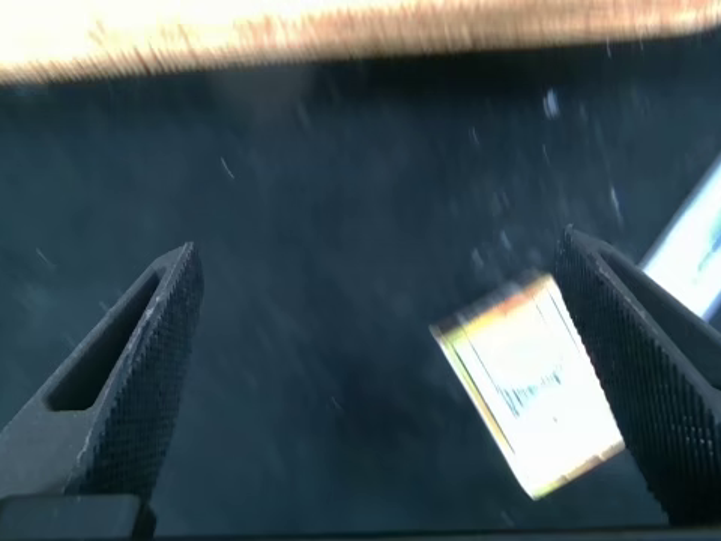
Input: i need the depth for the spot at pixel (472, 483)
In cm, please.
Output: 26.6 cm
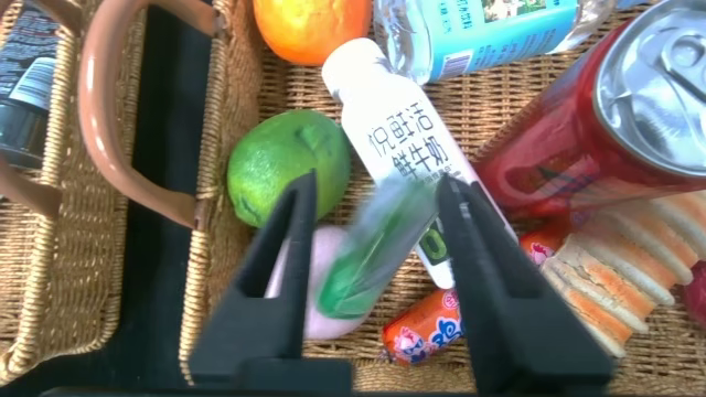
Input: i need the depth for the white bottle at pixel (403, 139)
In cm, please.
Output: 19.1 cm
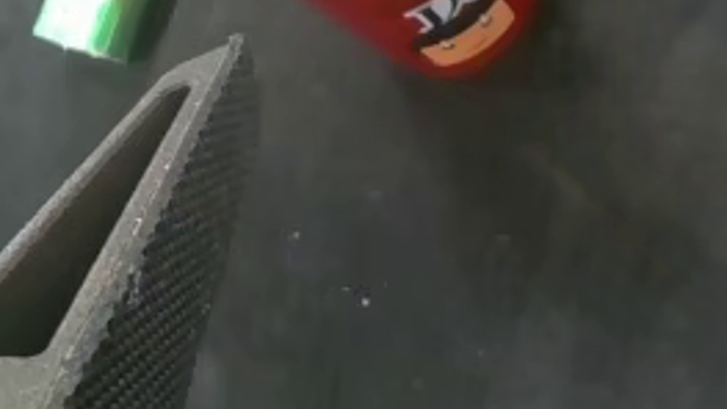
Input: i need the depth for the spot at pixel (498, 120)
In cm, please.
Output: 25.8 cm
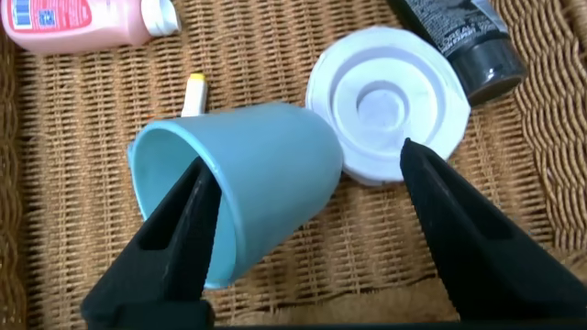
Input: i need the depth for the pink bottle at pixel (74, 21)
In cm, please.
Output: 20.6 cm
